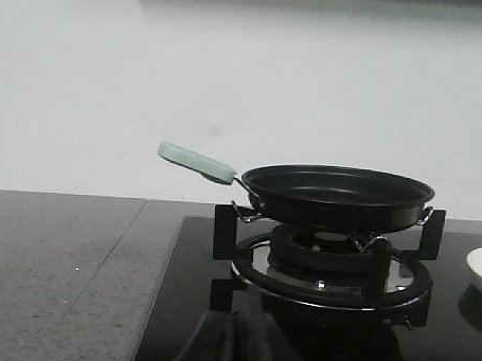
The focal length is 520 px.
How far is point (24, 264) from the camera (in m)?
0.470
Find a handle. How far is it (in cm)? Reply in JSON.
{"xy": [210, 168], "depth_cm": 37.7}
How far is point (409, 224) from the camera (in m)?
0.422
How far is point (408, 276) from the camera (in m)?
0.464
